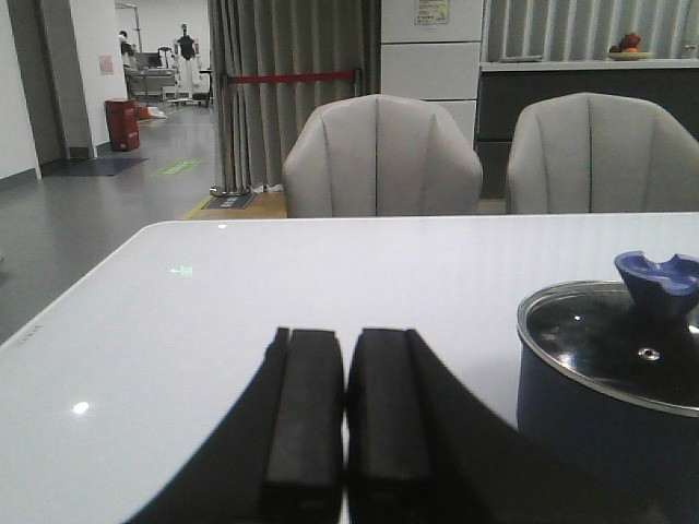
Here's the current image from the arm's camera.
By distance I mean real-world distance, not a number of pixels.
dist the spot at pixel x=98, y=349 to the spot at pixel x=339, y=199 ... 0.90 meters.
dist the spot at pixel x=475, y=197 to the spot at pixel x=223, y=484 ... 1.26 meters.
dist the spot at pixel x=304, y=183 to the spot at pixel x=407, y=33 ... 2.12 meters.
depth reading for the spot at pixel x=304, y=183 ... 1.29 meters.
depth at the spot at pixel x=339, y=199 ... 1.37 meters.
